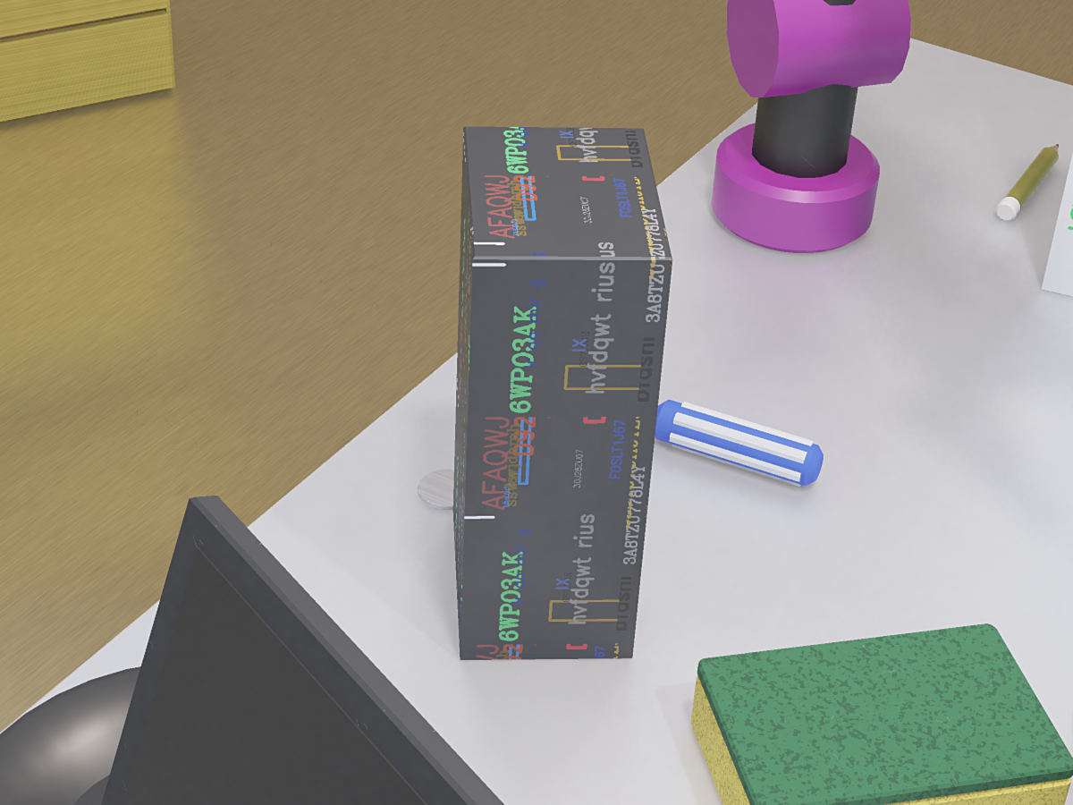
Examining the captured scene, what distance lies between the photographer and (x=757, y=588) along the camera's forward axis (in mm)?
786

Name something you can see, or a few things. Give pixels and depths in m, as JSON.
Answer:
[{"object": "pen", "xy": [1027, 183], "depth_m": 1.035}, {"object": "box", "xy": [555, 388], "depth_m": 0.673}]

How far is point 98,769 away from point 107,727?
0.016m

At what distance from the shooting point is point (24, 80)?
8.906 ft

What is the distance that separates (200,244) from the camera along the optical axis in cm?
251.3

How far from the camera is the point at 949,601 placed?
784 millimetres

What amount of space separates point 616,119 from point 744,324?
192.9cm

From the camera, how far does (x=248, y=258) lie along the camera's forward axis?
8.179ft

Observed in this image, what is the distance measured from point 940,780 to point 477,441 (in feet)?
0.627

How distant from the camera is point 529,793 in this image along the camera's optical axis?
0.693m

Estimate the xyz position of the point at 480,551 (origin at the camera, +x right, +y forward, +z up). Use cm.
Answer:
(-2.0, 71.3, -5.3)

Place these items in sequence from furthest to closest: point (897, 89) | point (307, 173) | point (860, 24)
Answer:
point (307, 173)
point (897, 89)
point (860, 24)

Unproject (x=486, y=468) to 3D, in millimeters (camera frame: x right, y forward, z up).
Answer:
(-17, 691, -23)

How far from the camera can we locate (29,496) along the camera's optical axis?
2.099 m

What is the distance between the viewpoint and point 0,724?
72.19 inches

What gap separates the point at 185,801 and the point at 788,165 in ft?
1.905

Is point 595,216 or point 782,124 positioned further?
point 782,124

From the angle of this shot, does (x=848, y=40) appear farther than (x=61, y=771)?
Yes
